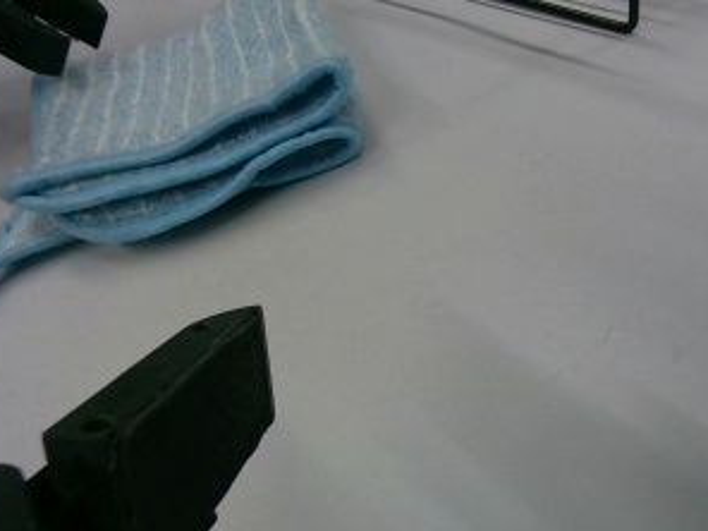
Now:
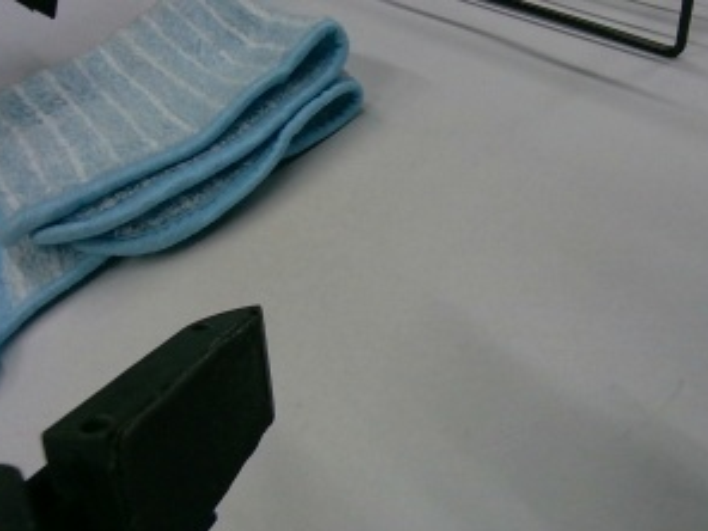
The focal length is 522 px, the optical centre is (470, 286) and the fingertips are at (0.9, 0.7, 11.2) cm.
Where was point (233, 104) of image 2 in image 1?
[210, 122]
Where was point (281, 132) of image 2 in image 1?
[247, 164]
